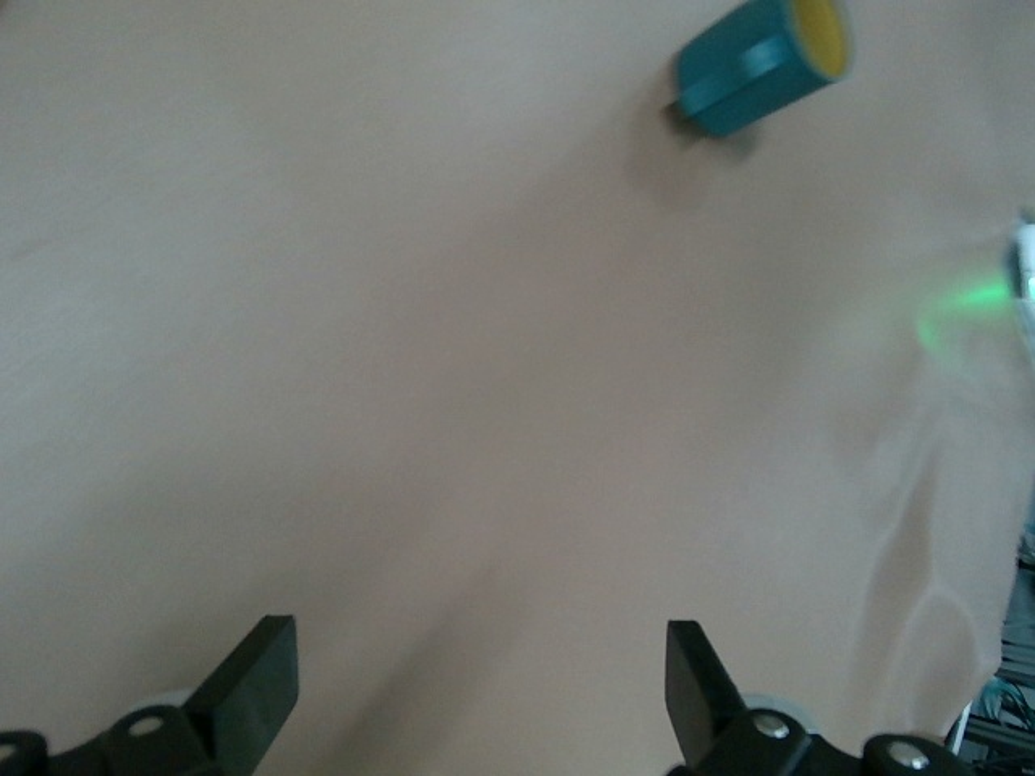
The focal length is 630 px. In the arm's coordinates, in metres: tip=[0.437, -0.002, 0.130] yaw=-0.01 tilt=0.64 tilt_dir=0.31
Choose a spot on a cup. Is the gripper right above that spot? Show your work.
Cup: at (747, 71)
Going straight down, the gripper lands at: (317, 565)
Offset right in the picture ≈ 0.262 m
Offset up in the picture ≈ 0.299 m
Picture right, in the arm's axes = (cos(yaw), sin(yaw)) = (cos(-0.01), sin(-0.01)) = (1.000, -0.010)
Picture up, in the arm's axes = (-sin(yaw), cos(yaw)) = (0.010, 1.000)
Move = offset right × picture right + offset up × picture up = 0.262 × (1.000, -0.010) + 0.299 × (0.010, 1.000) = (0.265, 0.296) m
Target = tip + move = (0.437, -0.002) + (0.265, 0.296) = (0.702, 0.294) m
Length of the move = √(0.265² + 0.296²) = 0.397 m
Lined up (within 0.02 m)? 0.397 ≥ 0.02, so no
